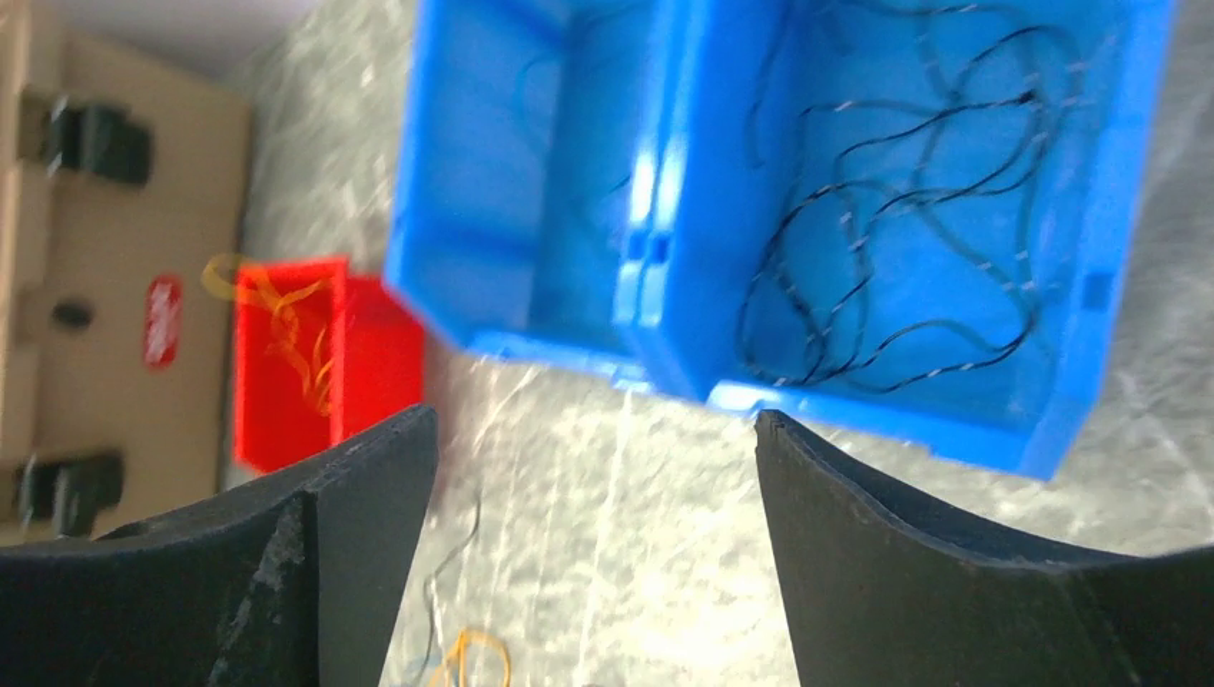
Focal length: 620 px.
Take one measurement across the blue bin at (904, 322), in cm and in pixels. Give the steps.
Physical size ≈ 16.3 cm
Opposite edges: (637, 162), (1128, 244)
Size in pixels = √((1128 − 637)² + (244 − 162)²) = 498 px
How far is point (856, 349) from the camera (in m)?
0.311
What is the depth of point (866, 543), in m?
0.081
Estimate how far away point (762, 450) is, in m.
0.141
